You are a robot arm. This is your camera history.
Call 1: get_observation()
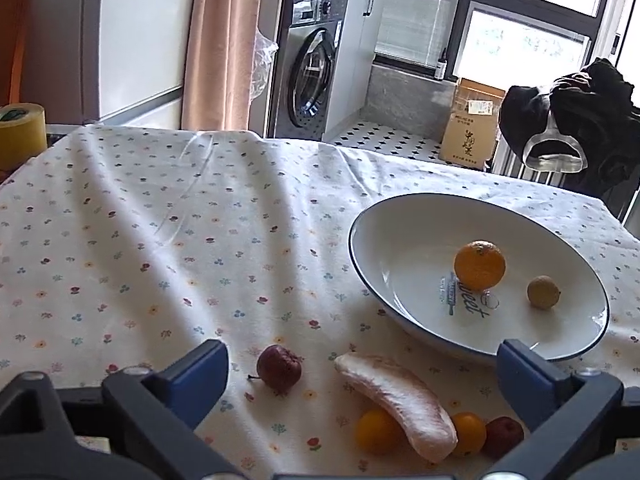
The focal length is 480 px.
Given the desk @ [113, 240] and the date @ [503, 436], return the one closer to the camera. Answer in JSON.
{"value": "date"}
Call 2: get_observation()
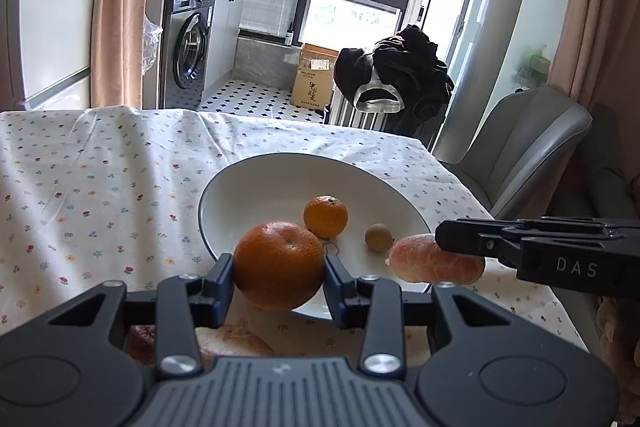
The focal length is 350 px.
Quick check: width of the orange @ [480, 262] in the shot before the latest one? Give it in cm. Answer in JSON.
{"value_cm": 4.3}
